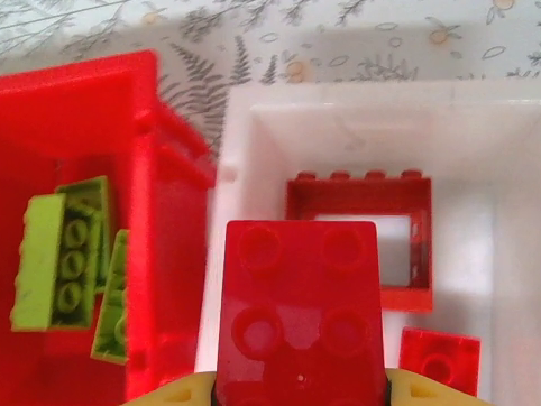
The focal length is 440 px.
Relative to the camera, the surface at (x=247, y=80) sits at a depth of 25.9 centimeters.
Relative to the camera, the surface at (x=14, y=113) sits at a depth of 21.3 centimeters.
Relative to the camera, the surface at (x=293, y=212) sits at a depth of 20.6 centimeters.
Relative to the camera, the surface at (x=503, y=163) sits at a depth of 17.6 centimeters.
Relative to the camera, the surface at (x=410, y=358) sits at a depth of 18.1 centimeters.
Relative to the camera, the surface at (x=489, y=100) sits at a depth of 14.3 centimeters.
